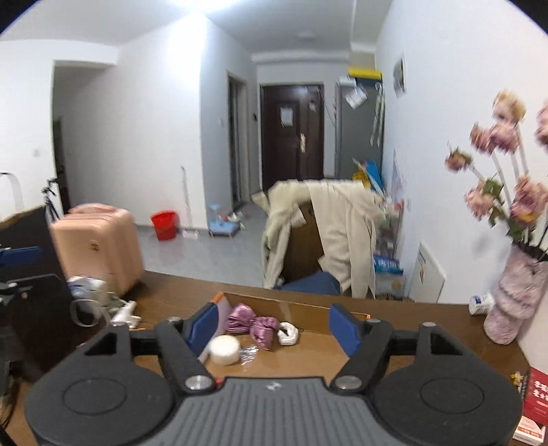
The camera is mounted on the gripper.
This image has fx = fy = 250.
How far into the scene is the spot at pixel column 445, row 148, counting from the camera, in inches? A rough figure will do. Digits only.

38

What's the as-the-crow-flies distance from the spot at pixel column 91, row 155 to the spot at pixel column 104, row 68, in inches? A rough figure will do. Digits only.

52

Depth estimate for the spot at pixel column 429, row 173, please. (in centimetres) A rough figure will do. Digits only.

123

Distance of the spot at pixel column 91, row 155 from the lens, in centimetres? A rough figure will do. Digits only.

283

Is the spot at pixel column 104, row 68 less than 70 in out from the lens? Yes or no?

no

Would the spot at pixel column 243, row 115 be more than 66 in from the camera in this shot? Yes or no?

yes

